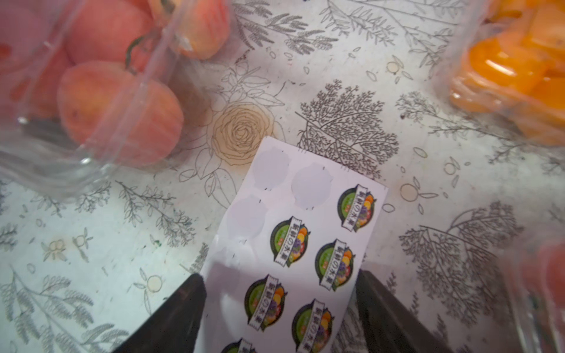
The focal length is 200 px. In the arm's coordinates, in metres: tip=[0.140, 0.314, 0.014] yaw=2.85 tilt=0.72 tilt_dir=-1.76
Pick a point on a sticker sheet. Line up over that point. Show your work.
Sticker sheet: pixel (281, 271)
Where the gripper would land: (281, 282)
Offset right in the picture ≈ 0.000 m
Offset up in the picture ≈ 0.004 m
Picture right, in the arm's axes = (cos(yaw), sin(yaw)) = (cos(2.85), sin(2.85)) = (-0.958, 0.287)
Picture up, in the arm's axes = (-sin(yaw), cos(yaw)) = (-0.287, -0.958)
Move = offset right × picture right + offset up × picture up = 0.000 × (-0.958, 0.287) + 0.004 × (-0.287, -0.958) = (-0.001, -0.004) m
New position = tip + move = (0.140, 0.314) + (-0.001, -0.004) = (0.139, 0.310) m
Distance to move = √((-0.001)² + (-0.004)²) = 0.004 m
Lined up before moving (within 0.02 m)? 0.004 < 0.02, so yes
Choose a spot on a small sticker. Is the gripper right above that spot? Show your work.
Small sticker: pixel (312, 321)
Where the gripper would land: (281, 282)
Offset right in the picture ≈ 0.015 m
Offset up in the picture ≈ -0.016 m
Picture right, in the arm's axes = (cos(yaw), sin(yaw)) = (cos(2.85), sin(2.85)) = (-0.958, 0.287)
Picture up, in the arm's axes = (-sin(yaw), cos(yaw)) = (-0.287, -0.958)
Move = offset right × picture right + offset up × picture up = 0.015 × (-0.958, 0.287) + (-0.016) × (-0.287, -0.958) = (-0.010, 0.020) m
New position = tip + move = (0.140, 0.314) + (-0.010, 0.020) = (0.130, 0.334) m
Distance to move = √((-0.010)² + 0.020²) = 0.022 m
Lined up (within 0.02 m)? 0.022 ≥ 0.02, so no
